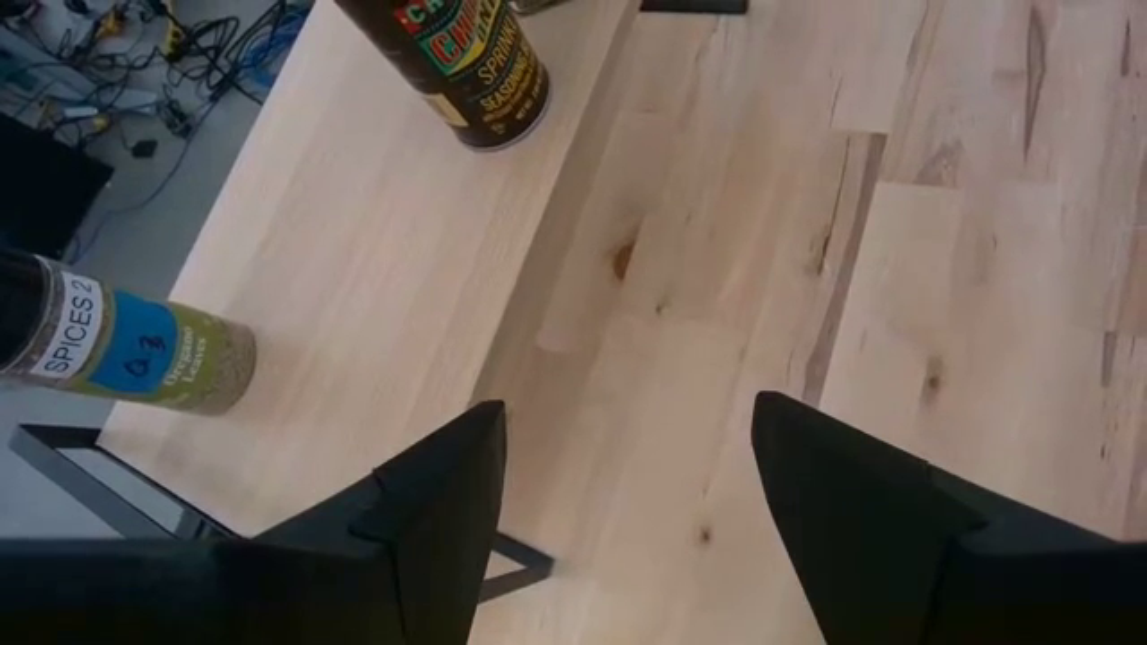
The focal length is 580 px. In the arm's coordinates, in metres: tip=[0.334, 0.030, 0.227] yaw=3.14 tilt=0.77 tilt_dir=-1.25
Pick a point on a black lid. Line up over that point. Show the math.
Black lid: pixel (22, 269)
Where the gripper would land: (724, 512)
Offset right in the image ≈ -0.203 m
Offset up in the image ≈ 0.066 m
Image right, in the arm's axes = (cos(yaw), sin(yaw)) = (cos(3.14), sin(3.14)) = (-1.000, 0.002)
Image up, in the arm's axes = (-sin(yaw), cos(yaw)) = (-0.002, -1.000)
Move = offset right × image right + offset up × image up = -0.203 × (-1.000, 0.002) + 0.066 × (-0.002, -1.000) = (0.203, -0.066) m
Target = tip + move = (0.334, 0.030) + (0.203, -0.066) = (0.537, -0.036) m
Distance to move = √(0.203² + (-0.066)²) = 0.213 m
Lined up before the move (within 0.02 m)? 0.213 ≥ 0.02, so no
